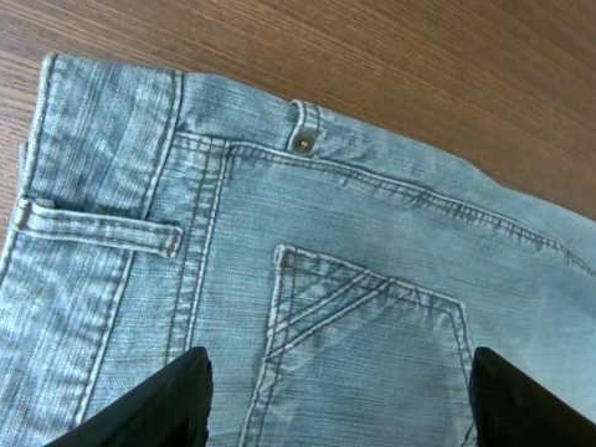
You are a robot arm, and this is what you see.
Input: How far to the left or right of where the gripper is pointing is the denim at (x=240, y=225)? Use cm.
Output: Left 5.2 centimetres
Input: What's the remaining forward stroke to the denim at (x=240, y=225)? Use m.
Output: Approx. 0.113 metres
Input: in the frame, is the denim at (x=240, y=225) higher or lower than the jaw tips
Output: Higher
